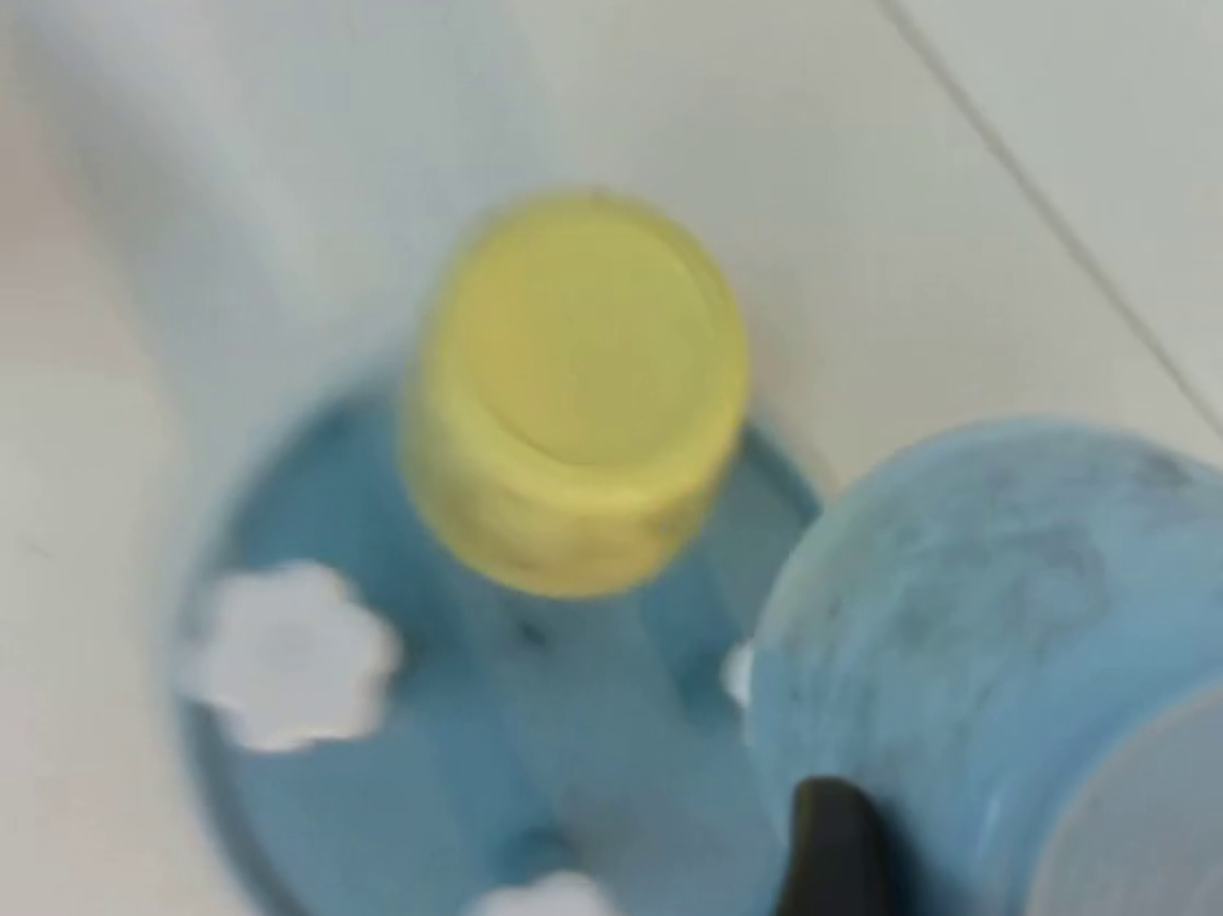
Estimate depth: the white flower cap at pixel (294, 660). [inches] 9.1 inches.
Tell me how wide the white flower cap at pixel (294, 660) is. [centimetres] 3.1 centimetres.
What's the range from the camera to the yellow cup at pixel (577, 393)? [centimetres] 24.0 centimetres.
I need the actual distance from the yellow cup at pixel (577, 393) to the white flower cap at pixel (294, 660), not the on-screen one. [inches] 2.7 inches.
